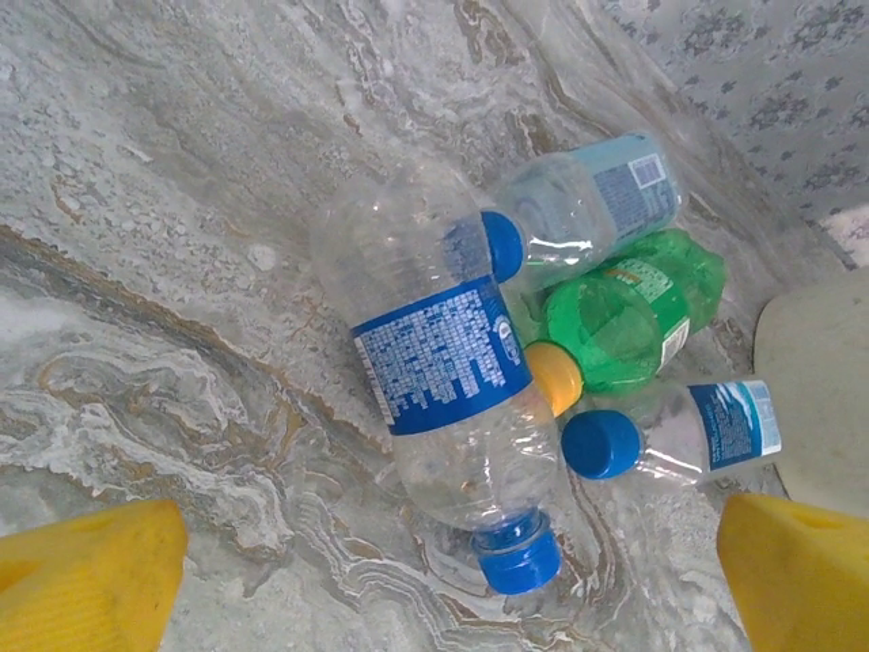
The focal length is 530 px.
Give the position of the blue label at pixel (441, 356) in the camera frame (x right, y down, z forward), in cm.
(0.0, 1.0, 17.2)
